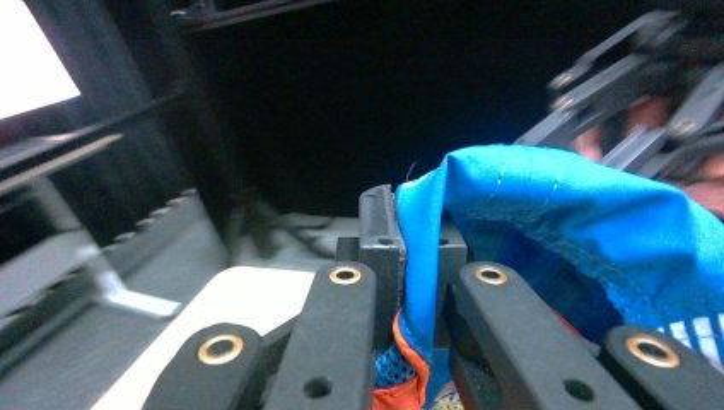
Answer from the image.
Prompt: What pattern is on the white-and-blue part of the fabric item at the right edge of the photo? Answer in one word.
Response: Stripes

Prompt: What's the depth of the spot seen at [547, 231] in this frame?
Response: 9.7 cm.

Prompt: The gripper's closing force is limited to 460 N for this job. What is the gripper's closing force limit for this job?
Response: 460 N

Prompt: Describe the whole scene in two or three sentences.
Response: A dark grey gripper is pinching the edge of a bright blue fabric item with some orange trim. Another dark mechanical linkage, with what looks like part of a hand behind it, is at the upper right. The background is mostly black and blurry, with a grey surface and a bright white area on the left.

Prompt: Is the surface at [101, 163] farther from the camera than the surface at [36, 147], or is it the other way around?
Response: The surface at [101, 163].

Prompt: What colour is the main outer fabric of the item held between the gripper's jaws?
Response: Bright blue

